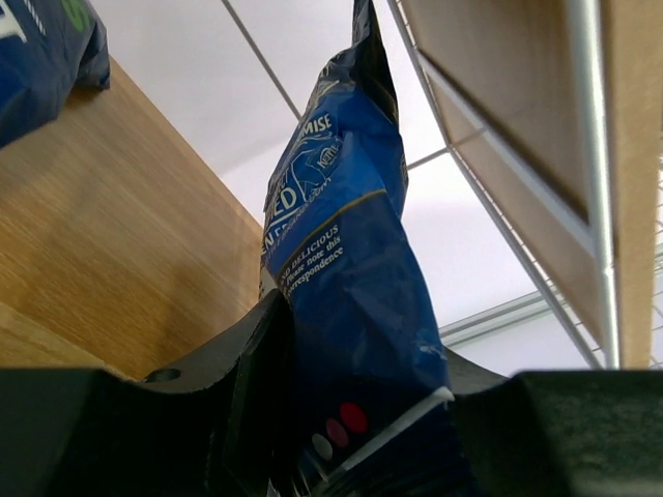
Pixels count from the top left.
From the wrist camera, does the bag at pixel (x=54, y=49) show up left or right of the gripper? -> Left.
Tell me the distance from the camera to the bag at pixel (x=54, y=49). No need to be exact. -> 4 inches.
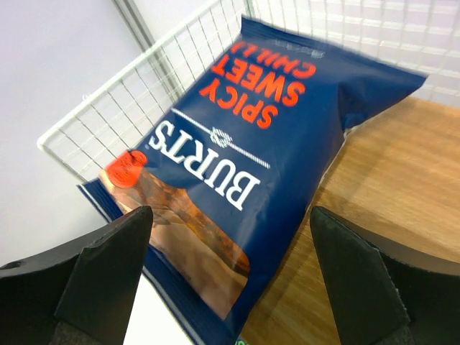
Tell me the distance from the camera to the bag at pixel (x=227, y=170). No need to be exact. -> 6 inches.
